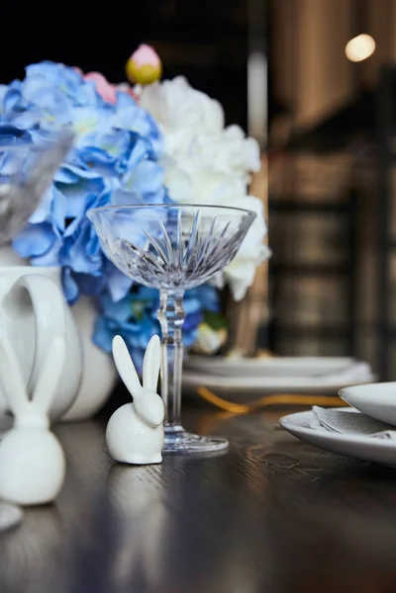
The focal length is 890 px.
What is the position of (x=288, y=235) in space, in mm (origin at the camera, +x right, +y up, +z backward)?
(515, 346, -5059)

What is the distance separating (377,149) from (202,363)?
3.33 metres

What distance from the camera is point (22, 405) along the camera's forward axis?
47cm

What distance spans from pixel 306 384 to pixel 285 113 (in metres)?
5.06

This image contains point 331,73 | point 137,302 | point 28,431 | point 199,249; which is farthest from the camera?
point 331,73

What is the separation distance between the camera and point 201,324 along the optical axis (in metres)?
1.09

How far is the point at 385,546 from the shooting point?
40 centimetres

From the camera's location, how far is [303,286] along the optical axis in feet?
16.8

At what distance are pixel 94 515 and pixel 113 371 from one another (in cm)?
42

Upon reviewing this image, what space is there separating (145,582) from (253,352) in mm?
1067

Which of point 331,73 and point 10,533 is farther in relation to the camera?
point 331,73

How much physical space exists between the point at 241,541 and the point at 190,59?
17.6 ft

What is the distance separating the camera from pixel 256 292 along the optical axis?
5.07 metres

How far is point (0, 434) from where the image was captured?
67cm

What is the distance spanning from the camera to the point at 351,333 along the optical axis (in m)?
4.89

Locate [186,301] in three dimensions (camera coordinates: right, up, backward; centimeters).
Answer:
(-1, -1, -91)

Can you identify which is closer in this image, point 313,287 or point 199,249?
point 199,249

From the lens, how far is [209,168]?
89 centimetres

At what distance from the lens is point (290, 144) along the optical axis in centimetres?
511

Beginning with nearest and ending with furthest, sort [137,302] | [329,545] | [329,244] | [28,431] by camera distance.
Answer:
[329,545], [28,431], [137,302], [329,244]

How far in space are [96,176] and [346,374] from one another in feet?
1.63

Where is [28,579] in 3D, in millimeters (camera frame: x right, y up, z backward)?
(-67, -111, -349)

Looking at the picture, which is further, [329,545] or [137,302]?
[137,302]
